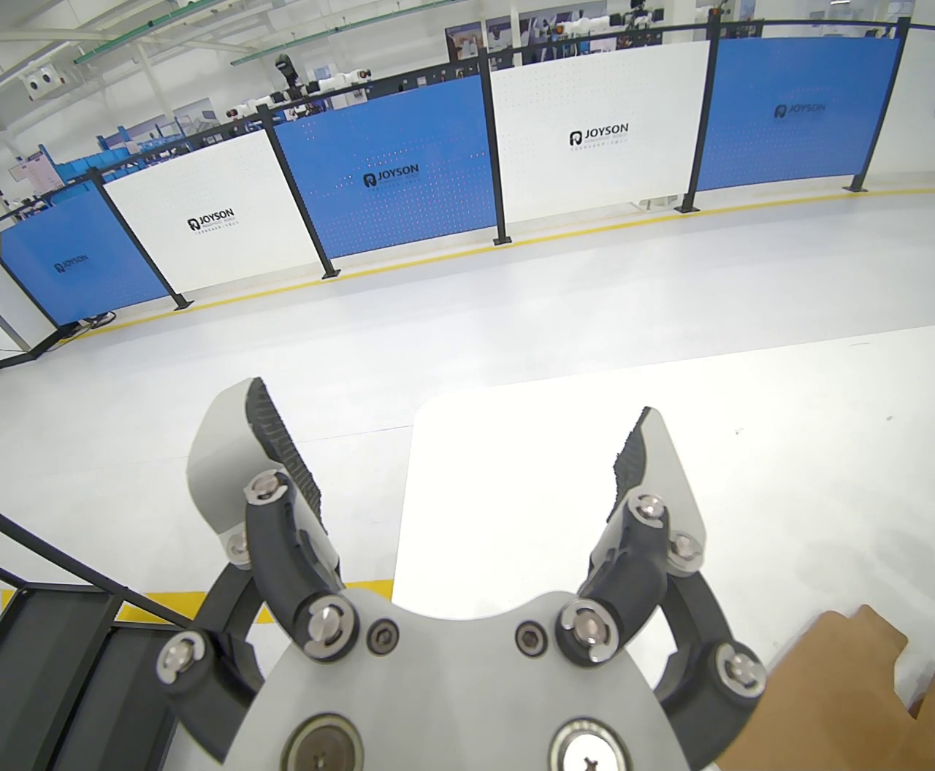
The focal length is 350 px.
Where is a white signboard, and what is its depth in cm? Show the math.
Location: (595, 129)
Endpoints: (596, 54), (616, 203)
Apparent size = sqrt((616 - 596)**2 + (203 - 54)**2) = 150 px
True size ~ 89.4 cm
Distance = focal length * true size / apparent size = 350 * 89.4 / 150 = 208.6 cm
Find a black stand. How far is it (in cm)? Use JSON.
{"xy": [482, 55], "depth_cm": 193.0}
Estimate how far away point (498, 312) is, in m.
1.930
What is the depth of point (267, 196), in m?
2.380
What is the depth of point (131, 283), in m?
2.746
